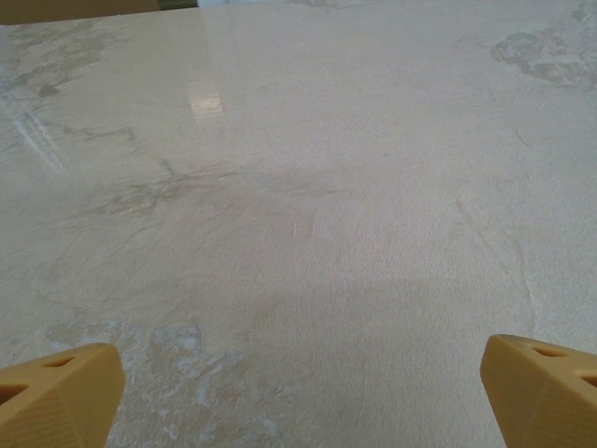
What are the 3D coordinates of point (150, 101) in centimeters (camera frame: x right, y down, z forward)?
(-11.0, -9.2, 27.6)

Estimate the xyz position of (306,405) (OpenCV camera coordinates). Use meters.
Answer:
(0.005, 0.073, 0.144)

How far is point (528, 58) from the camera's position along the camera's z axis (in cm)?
28.6

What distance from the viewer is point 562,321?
159mm

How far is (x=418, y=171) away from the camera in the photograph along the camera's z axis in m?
0.218

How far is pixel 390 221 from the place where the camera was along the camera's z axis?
19.6cm

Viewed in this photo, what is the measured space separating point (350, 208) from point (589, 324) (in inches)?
4.71

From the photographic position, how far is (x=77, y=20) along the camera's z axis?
0.372 m

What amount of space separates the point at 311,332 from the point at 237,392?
0.039 meters

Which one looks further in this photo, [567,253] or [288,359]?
[567,253]

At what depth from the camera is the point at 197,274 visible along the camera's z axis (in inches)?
7.18

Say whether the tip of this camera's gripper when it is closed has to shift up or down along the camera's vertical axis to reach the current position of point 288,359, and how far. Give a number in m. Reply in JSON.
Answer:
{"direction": "down", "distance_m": 0.025}

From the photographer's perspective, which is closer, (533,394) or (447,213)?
(533,394)

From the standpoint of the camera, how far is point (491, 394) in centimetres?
9.1

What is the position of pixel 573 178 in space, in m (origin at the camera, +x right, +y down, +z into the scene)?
(0.161, -0.025, 0.208)

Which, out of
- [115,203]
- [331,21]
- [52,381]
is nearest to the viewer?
[52,381]

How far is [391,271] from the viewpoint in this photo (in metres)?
0.178

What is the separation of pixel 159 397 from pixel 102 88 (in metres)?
0.251

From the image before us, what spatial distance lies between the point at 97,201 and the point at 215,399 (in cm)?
13.9

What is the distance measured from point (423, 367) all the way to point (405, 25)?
30.1cm

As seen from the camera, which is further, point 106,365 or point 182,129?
point 182,129

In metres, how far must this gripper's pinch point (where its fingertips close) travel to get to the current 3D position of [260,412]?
0.066

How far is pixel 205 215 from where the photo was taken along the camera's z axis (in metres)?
0.205

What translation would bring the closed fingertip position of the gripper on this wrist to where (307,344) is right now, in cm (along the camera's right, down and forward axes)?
(0.5, 1.9, 6.5)

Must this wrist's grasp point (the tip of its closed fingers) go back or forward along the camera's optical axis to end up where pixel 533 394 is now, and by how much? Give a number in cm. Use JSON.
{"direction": "back", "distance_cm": 1.9}

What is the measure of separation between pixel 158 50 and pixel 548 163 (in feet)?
1.044

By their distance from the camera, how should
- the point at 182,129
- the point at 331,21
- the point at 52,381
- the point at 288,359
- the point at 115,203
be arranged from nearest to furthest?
the point at 52,381
the point at 288,359
the point at 115,203
the point at 182,129
the point at 331,21
